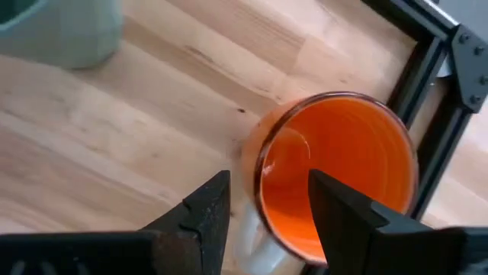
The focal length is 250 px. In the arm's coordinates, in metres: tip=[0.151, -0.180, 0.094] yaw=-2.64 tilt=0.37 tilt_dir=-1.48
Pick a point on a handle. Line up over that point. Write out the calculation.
Handle: pixel (258, 262)
Going straight down, the gripper lands at: (242, 156)
Error right in the image ≈ 0.016 m
Error up in the image ≈ -0.098 m
Image right, in the arm's axes = (cos(yaw), sin(yaw)) = (cos(-2.64), sin(-2.64)) = (-0.877, -0.481)
Image up, in the arm's axes = (-sin(yaw), cos(yaw)) = (0.481, -0.877)
Move = error right · image right + error up · image up = 0.016 · (-0.877, -0.481) + (-0.098) · (0.481, -0.877) = (-0.061, 0.078) m
Target = tip + move = (0.151, -0.180) + (-0.061, 0.078) = (0.090, -0.102) m
Length of the move = √((-0.061)² + 0.078²) = 0.099 m
Lined up already (within 0.02 m)? 0.099 ≥ 0.02, so no
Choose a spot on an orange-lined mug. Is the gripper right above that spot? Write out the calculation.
Orange-lined mug: pixel (364, 156)
Going straight down, the gripper lands at: (242, 156)
Error right in the image ≈ 0.070 m
Error up in the image ≈ 0.006 m
Image right, in the arm's axes = (cos(yaw), sin(yaw)) = (cos(-2.64), sin(-2.64)) = (-0.877, -0.481)
Image up, in the arm's axes = (-sin(yaw), cos(yaw)) = (0.481, -0.877)
Move = error right · image right + error up · image up = 0.070 · (-0.877, -0.481) + 0.006 · (0.481, -0.877) = (-0.059, -0.039) m
Target = tip + move = (0.151, -0.180) + (-0.059, -0.039) = (0.092, -0.219) m
Length of the move = √((-0.059)² + (-0.039)²) = 0.071 m
Lined up (within 0.02 m)? 0.071 ≥ 0.02, so no
